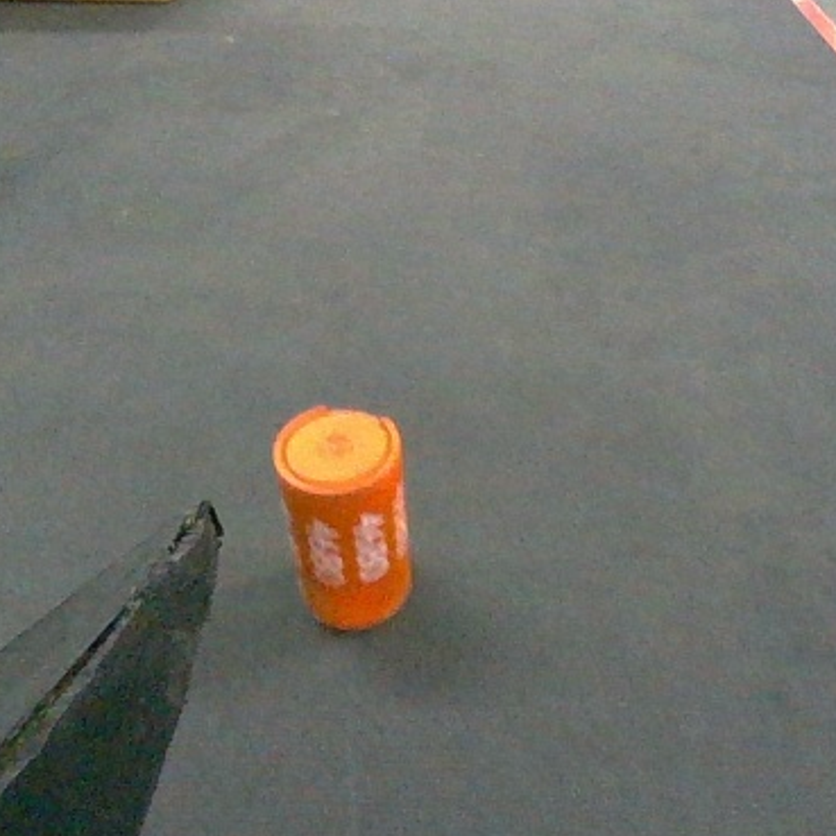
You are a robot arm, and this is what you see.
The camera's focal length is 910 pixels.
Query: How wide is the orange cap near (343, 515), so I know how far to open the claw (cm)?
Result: Close to 4.4 cm.
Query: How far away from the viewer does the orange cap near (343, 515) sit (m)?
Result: Its depth is about 0.321 m.
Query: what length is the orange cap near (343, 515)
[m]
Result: Around 0.089 m long.
